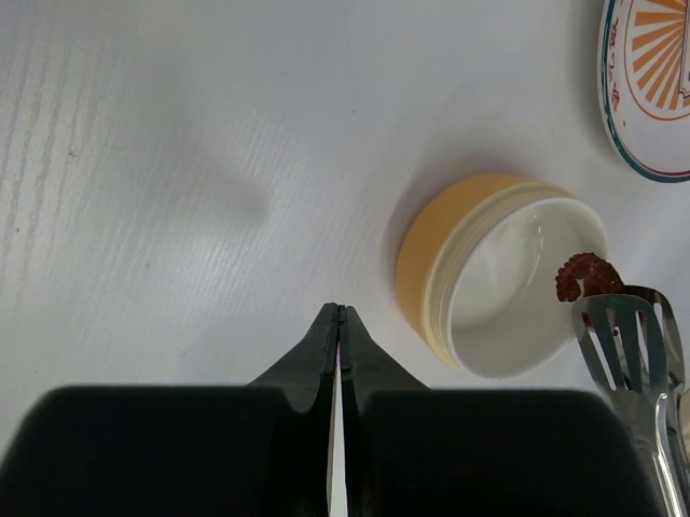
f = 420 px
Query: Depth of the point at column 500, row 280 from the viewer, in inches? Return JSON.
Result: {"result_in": 10.8}
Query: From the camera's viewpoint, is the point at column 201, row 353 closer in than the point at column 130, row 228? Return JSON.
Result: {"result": false}
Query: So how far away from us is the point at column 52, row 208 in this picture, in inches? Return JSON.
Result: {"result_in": 6.9}
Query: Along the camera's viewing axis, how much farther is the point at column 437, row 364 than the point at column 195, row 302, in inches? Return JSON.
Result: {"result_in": 3.3}
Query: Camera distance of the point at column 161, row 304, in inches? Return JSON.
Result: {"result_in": 8.2}
